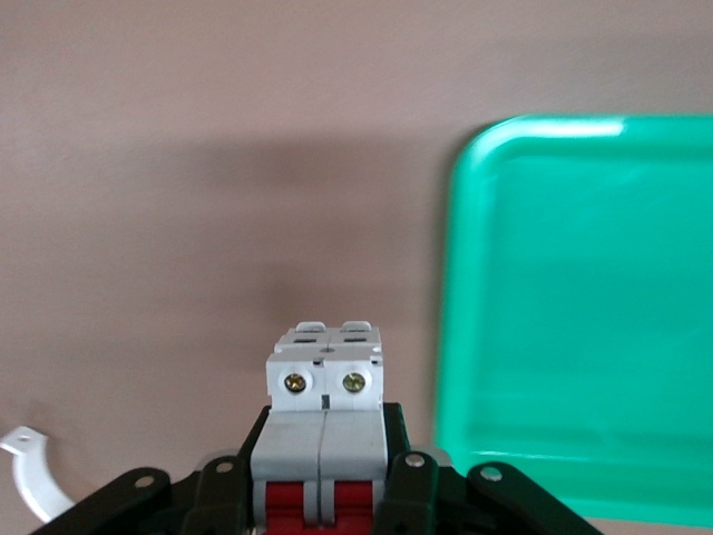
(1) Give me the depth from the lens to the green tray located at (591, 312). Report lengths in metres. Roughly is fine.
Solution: 0.28 m.
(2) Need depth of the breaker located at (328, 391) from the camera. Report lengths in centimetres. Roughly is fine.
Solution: 14 cm.
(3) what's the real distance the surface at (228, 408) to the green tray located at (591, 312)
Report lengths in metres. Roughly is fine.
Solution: 0.27 m.
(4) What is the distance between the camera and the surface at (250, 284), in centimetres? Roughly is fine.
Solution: 30 cm.
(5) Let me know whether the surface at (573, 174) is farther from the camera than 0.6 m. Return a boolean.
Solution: False
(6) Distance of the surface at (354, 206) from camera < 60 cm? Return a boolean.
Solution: True
